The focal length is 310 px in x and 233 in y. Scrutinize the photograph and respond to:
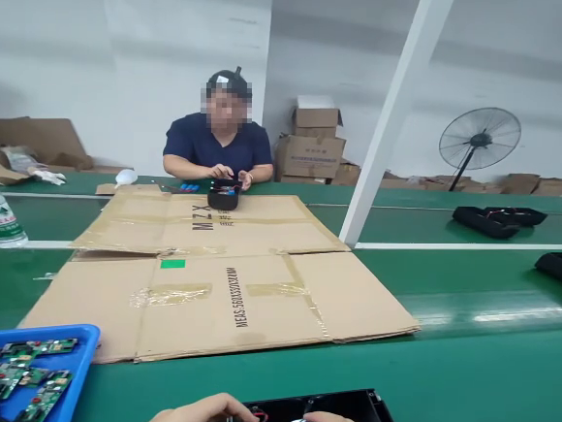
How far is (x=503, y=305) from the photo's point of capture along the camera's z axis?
25.51 inches

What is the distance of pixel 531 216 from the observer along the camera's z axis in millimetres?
1232

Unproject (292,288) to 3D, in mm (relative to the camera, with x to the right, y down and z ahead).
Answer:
(23, 209, 590)

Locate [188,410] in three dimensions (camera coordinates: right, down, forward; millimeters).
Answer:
(-68, 192, 189)

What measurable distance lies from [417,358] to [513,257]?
0.735 metres

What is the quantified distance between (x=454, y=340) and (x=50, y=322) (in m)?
0.696

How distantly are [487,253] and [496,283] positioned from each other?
0.667 ft

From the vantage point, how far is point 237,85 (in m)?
1.356

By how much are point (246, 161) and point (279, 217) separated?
65.9 centimetres

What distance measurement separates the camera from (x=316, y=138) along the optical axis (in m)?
3.196

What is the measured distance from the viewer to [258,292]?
56.7 centimetres

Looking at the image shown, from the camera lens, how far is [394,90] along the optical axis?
0.663 m

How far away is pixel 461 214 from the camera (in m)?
1.223

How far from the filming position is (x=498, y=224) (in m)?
1.091

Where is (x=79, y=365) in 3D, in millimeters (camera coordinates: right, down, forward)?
(-260, 261, 355)

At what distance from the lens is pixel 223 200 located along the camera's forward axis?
1004 millimetres

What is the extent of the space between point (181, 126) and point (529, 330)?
4.892 feet

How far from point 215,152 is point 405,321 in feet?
4.181
